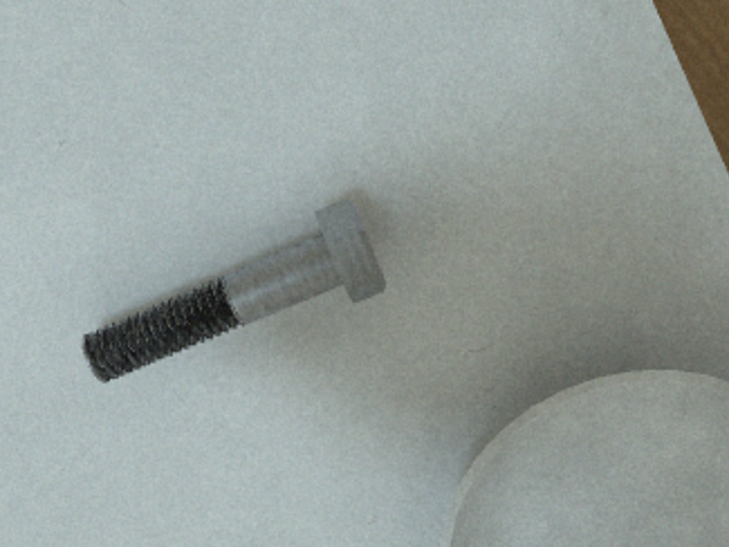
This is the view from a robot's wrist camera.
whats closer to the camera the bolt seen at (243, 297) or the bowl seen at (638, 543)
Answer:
bolt
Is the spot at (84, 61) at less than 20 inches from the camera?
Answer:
Yep.
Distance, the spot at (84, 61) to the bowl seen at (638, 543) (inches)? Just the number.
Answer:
8.8
